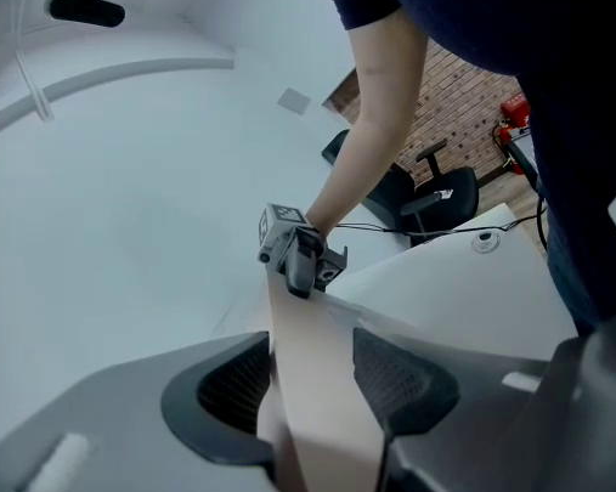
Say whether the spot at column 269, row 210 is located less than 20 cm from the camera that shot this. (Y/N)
N
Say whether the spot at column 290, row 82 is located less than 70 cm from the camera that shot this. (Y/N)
N
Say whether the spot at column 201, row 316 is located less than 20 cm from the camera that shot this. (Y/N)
N
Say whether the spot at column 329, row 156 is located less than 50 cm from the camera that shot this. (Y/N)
N
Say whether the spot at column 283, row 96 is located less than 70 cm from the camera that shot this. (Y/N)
N
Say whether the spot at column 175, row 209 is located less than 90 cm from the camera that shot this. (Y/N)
Y
